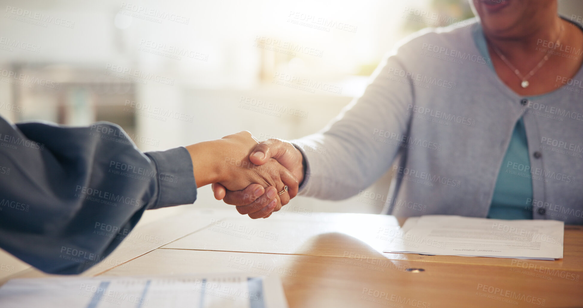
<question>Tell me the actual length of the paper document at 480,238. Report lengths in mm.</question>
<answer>Maybe 268 mm.</answer>
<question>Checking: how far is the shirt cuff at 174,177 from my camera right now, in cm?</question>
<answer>The camera is 79.3 cm from the shirt cuff at 174,177.</answer>
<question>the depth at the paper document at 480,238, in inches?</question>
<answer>That's 32.1 in.</answer>
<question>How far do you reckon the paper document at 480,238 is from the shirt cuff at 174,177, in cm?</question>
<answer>Around 46.5 cm, point to point.</answer>
